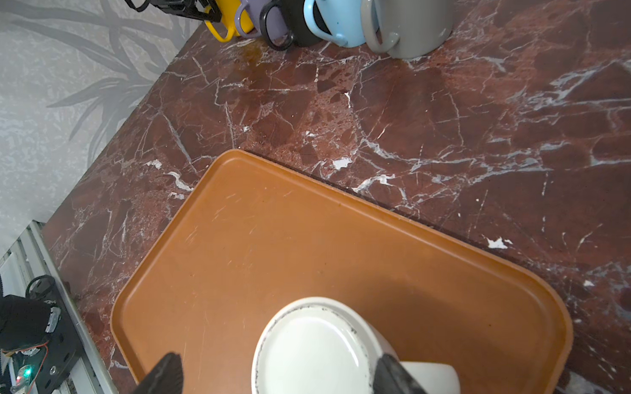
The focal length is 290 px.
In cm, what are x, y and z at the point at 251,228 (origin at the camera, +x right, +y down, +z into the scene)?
(-7.7, 3.5, 32.8)

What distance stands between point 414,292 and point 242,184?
231mm

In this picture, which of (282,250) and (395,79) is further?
(395,79)

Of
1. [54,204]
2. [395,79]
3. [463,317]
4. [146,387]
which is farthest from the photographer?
[54,204]

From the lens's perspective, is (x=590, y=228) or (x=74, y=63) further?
(x=74, y=63)

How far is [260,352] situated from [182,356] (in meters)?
0.162

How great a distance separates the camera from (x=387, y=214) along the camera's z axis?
27.2 cm

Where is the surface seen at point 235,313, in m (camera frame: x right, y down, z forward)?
(-0.084, 0.113, 0.284)

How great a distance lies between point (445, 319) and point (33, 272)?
65.9 cm

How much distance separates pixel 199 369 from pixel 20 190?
0.600m

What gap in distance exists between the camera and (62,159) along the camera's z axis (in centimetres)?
57.1

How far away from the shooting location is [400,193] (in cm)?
29.0

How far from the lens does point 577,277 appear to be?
219 millimetres

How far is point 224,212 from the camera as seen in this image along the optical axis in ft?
1.162

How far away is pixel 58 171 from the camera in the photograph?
1.873ft

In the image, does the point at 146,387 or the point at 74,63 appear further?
the point at 74,63

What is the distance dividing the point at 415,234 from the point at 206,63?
52.8 centimetres

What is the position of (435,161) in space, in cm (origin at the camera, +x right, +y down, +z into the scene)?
(11.1, -3.1, 29.4)

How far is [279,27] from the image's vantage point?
0.486 m

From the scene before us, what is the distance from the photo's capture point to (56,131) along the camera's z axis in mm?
550

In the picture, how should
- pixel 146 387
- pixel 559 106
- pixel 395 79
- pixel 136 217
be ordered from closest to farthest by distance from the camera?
1. pixel 146 387
2. pixel 559 106
3. pixel 395 79
4. pixel 136 217

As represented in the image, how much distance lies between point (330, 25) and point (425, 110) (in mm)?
172

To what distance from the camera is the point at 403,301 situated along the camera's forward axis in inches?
9.49
